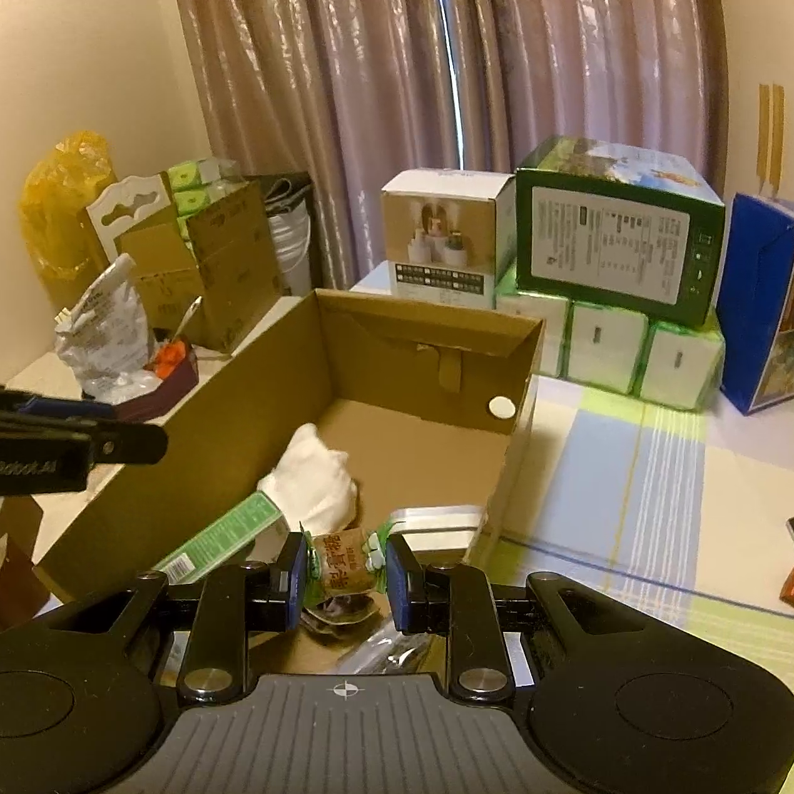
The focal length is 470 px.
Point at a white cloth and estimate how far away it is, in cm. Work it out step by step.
Pixel: (313, 487)
Endpoints: (281, 458), (352, 520)
Size in pixels = sqrt((352 - 281)^2 + (520 - 458)^2) = 94 px
True size ≈ 7.8 cm
Distance from the camera = focal length * true size / size in pixels = 470 * 7.8 / 94 = 39.0 cm
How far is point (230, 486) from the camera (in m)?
0.375
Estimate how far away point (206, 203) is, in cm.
124.8
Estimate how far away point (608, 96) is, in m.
0.877
